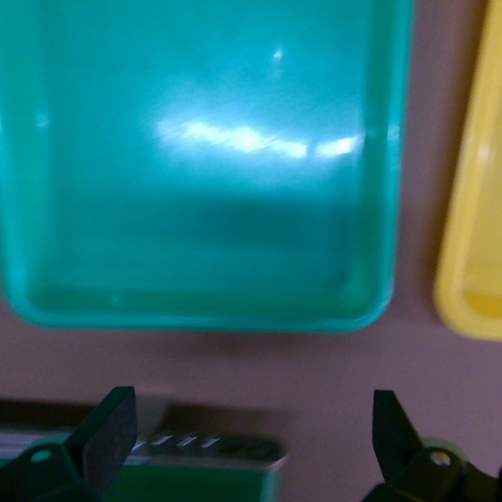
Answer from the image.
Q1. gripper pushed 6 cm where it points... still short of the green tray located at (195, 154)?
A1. Yes.

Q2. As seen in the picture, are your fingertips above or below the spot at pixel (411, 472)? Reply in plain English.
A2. In the picture, the fingertips are above the spot at pixel (411, 472).

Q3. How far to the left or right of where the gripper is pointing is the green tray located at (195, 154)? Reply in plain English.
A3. Lining my fingers up with the green tray located at (195, 154) takes a sideways move of 4.8 cm left.

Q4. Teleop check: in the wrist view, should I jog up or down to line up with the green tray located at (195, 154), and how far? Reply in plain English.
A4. Seen from the wrist camera, the green tray located at (195, 154) sits off the gripper axis vertically, at 11.2 cm up.

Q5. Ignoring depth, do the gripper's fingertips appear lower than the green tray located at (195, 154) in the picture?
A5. Yes.

